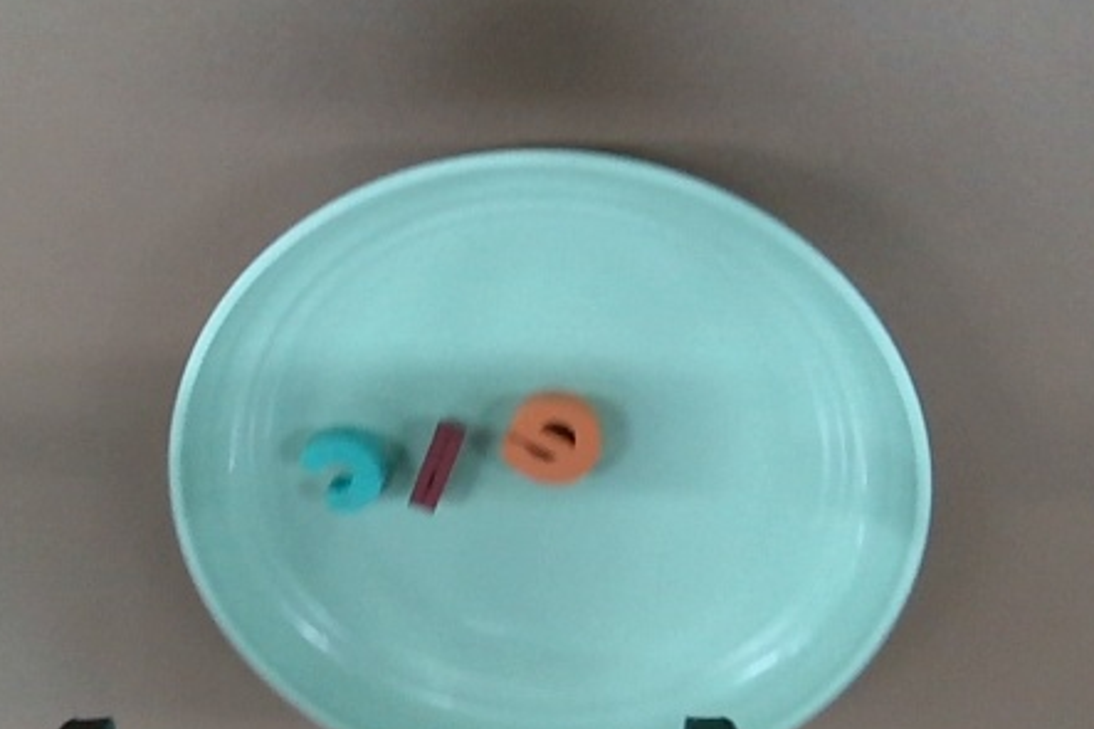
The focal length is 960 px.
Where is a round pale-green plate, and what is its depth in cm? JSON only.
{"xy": [569, 614], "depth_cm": 28.3}
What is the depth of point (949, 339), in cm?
24.1
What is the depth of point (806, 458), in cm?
25.1
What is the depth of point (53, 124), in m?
0.240
